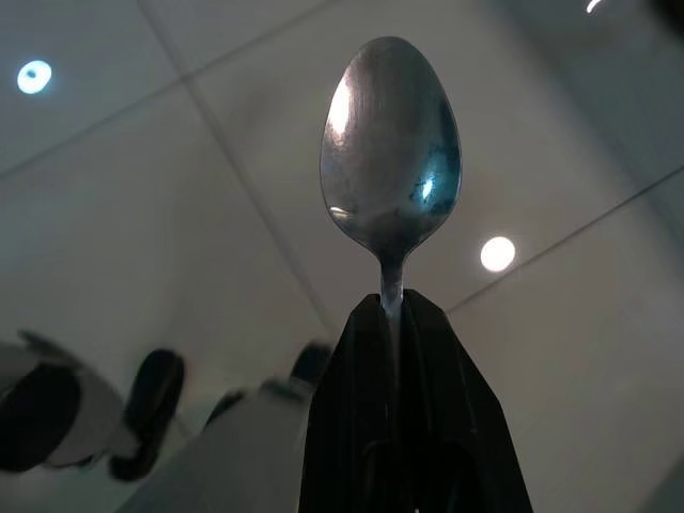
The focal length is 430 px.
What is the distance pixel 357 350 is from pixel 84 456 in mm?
479

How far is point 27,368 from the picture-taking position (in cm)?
38.0

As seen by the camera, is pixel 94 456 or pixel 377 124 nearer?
pixel 377 124

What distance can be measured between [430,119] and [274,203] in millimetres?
644

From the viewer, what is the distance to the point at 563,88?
33.95 inches

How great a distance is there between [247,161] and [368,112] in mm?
662

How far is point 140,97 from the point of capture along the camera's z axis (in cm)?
79.6

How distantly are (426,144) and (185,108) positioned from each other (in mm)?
767

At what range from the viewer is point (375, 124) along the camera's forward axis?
0.386 feet

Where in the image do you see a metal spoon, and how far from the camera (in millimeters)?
(391, 151), 116 millimeters

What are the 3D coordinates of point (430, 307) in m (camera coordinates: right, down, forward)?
(0.020, 0.013, 0.100)

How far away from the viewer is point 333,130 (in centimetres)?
12.2

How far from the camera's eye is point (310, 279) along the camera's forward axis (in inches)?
28.92

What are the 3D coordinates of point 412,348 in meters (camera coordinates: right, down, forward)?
(0.013, 0.019, 0.083)

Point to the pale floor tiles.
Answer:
[160, 245]

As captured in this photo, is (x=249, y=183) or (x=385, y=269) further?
(x=249, y=183)

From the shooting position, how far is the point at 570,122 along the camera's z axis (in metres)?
0.844

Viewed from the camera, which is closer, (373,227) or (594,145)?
(373,227)

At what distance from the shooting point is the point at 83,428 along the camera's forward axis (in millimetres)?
415
